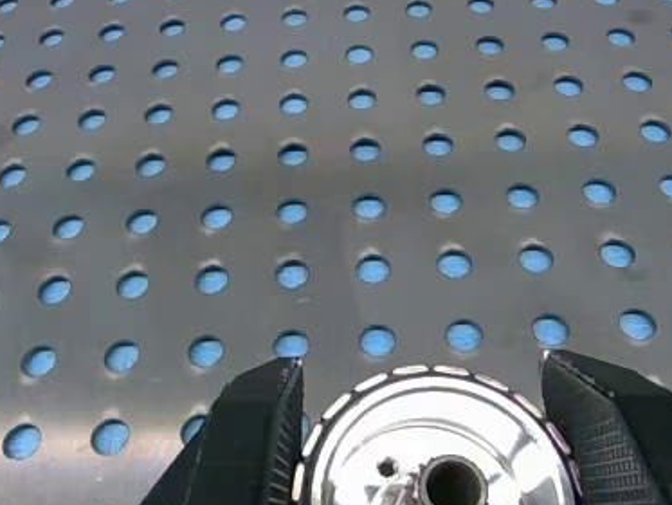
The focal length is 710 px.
- pixel 390,228 distance from viewpoint: 6.5 inches
- farther from camera (pixel 137,123 vs pixel 218,484): pixel 137,123
- pixel 476,478 z-depth: 3.4 inches
- pixel 665,143 distance to camera: 6.9 inches
